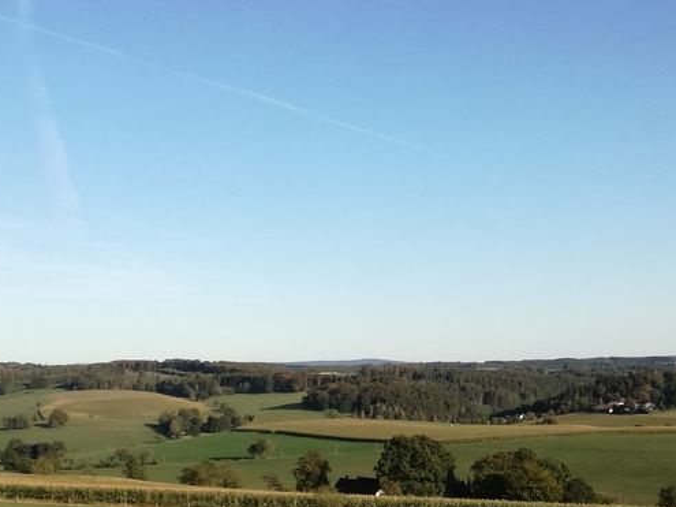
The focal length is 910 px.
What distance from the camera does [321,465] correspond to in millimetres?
71697

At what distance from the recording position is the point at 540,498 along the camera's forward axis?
57.8m

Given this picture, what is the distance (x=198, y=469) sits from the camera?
3120 inches

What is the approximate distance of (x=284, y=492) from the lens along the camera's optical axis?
55.7 m

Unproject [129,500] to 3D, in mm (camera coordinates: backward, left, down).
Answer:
(-57411, 12871, 15511)

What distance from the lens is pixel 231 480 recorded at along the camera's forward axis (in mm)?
79429

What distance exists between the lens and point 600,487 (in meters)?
67.6

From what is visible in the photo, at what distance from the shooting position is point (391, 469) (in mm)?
67998

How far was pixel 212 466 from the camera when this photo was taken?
8017 cm

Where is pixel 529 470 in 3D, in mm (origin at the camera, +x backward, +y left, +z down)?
(-60053, -13064, 14947)

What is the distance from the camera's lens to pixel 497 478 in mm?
61052

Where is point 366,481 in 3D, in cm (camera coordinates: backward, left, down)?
(-7032, -224, 1803)
